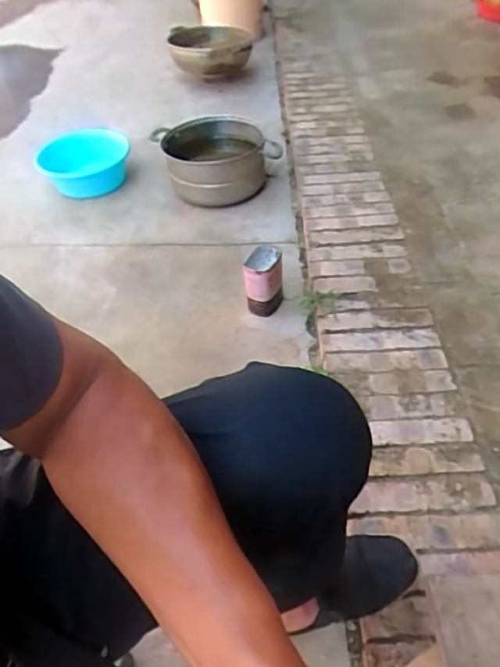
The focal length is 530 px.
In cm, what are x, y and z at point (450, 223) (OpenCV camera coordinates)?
(50.3, -27.5, 133.6)

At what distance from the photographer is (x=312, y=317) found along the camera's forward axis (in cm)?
113.9

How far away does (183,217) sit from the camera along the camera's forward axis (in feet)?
4.826

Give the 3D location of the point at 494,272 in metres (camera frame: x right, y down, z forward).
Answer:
(0.540, -0.134, 1.179)

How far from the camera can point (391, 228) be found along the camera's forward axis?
4.325 feet

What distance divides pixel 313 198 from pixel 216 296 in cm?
43.0

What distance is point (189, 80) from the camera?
196.6 cm

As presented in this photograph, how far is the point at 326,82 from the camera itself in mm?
1735

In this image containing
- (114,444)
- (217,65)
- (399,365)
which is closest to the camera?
(114,444)

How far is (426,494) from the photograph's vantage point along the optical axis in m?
0.826

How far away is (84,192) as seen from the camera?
1.563m

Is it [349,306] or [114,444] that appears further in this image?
[349,306]

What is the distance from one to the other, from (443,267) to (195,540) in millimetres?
1048

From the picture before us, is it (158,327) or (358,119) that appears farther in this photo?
(358,119)

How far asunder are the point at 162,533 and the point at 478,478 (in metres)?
0.693

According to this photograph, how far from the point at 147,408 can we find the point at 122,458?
0.122 ft

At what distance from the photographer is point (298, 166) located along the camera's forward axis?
1.659 meters

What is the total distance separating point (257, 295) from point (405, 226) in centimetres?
44.3

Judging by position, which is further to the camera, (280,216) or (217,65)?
(217,65)

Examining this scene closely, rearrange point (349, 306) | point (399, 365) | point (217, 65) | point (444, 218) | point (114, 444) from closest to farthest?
point (114, 444)
point (399, 365)
point (349, 306)
point (444, 218)
point (217, 65)

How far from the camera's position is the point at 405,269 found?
1.204m

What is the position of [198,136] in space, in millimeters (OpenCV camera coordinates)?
(-150, -579, 1563)

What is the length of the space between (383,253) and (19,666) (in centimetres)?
108.3
